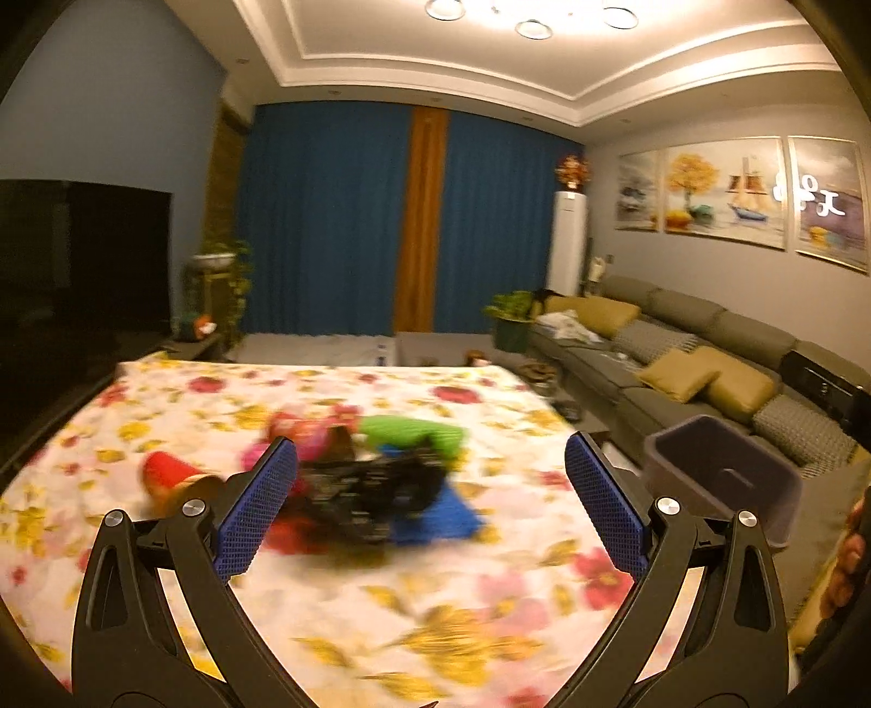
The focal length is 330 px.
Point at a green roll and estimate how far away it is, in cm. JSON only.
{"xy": [397, 431], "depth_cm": 36.6}
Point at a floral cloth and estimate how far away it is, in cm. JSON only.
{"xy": [488, 620], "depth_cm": 17.1}
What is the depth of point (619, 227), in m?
2.739
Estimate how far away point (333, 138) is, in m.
2.680
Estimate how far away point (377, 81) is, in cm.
222.8
